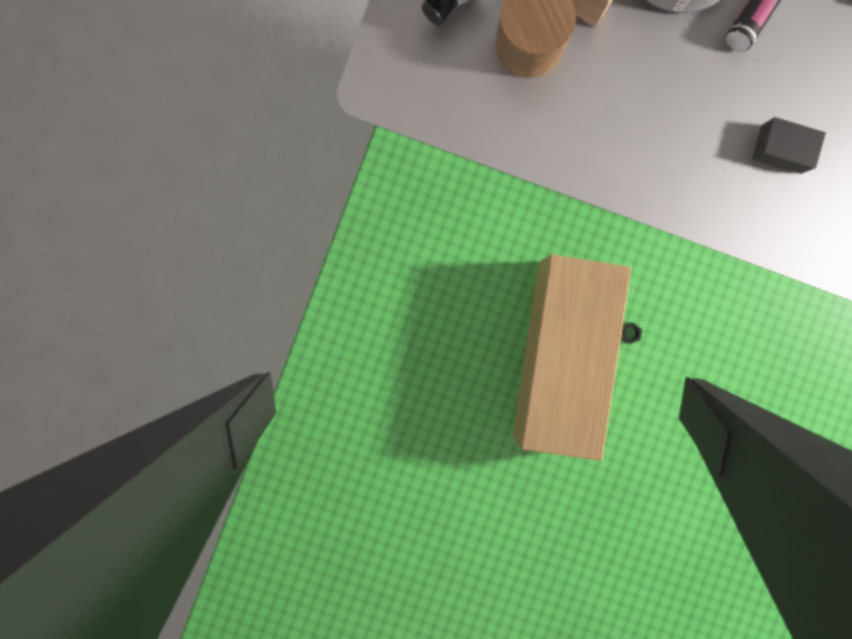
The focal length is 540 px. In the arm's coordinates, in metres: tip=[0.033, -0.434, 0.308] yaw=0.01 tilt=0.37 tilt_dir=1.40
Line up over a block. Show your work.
Block: at (571, 357)
Going straight down, the gripper lands at: (451, 342)
Error right in the picture ≈ 0.071 m
Error up in the picture ≈ -0.007 m
Picture right, in the arm's axes = (cos(yaw), sin(yaw)) = (cos(0.01), sin(0.01)) = (1.000, 0.010)
Picture up, in the arm's axes = (-sin(yaw), cos(yaw)) = (-0.010, 1.000)
Move = error right · picture right + error up · picture up = 0.071 · (1.000, 0.010) + (-0.007) · (-0.010, 1.000) = (0.071, -0.006) m
Target = tip + move = (0.033, -0.434) + (0.071, -0.006) = (0.104, -0.440) m
Length of the move = √(0.071² + (-0.006)²) = 0.071 m
Lined up to begin with (within 0.02 m)? 0.071 ≥ 0.02, so no
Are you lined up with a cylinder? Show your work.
Cylinder: at (533, 35)
Going straight down, the gripper lands at: (451, 342)
Error right in the picture ≈ 0.047 m
Error up in the picture ≈ 0.187 m
Picture right, in the arm's axes = (cos(yaw), sin(yaw)) = (cos(0.01), sin(0.01)) = (1.000, 0.010)
Picture up, in the arm's axes = (-sin(yaw), cos(yaw)) = (-0.010, 1.000)
Move = error right · picture right + error up · picture up = 0.047 · (1.000, 0.010) + 0.187 · (-0.010, 1.000) = (0.045, 0.187) m
Target = tip + move = (0.033, -0.434) + (0.045, 0.187) = (0.078, -0.247) m
Length of the move = √(0.045² + 0.187²) = 0.192 m
Lined up (within 0.02 m)? 0.192 ≥ 0.02, so no
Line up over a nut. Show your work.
Nut: at (637, 333)
Going straight down, the gripper lands at: (451, 342)
Error right in the picture ≈ 0.123 m
Error up in the picture ≈ 0.007 m
Picture right, in the arm's axes = (cos(yaw), sin(yaw)) = (cos(0.01), sin(0.01)) = (1.000, 0.010)
Picture up, in the arm's axes = (-sin(yaw), cos(yaw)) = (-0.010, 1.000)
Move = error right · picture right + error up · picture up = 0.123 · (1.000, 0.010) + 0.007 · (-0.010, 1.000) = (0.123, 0.008) m
Target = tip + move = (0.033, -0.434) + (0.123, 0.008) = (0.156, -0.426) m
Length of the move = √(0.123² + 0.008²) = 0.123 m
Lined up to begin with (within 0.02 m)? 0.123 ≥ 0.02, so no
